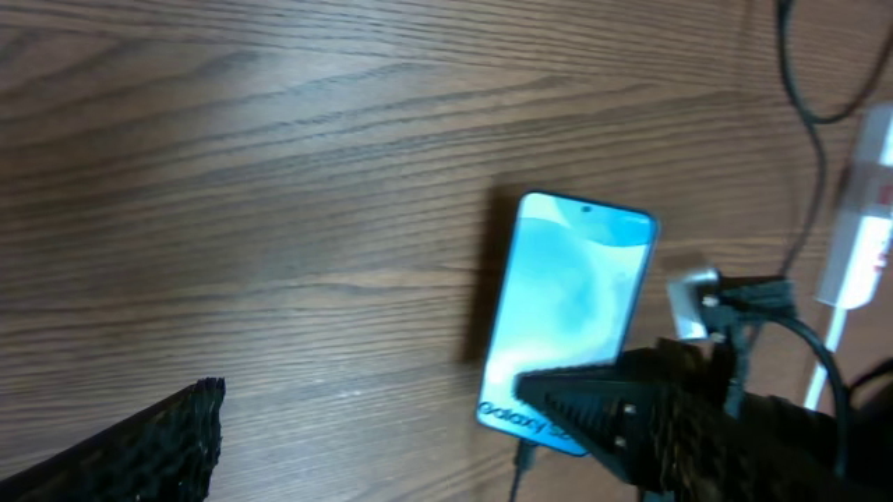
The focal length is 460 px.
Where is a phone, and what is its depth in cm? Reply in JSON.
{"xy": [581, 239], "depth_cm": 26.3}
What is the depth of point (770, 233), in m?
0.42
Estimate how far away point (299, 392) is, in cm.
28.1
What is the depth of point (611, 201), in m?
0.34
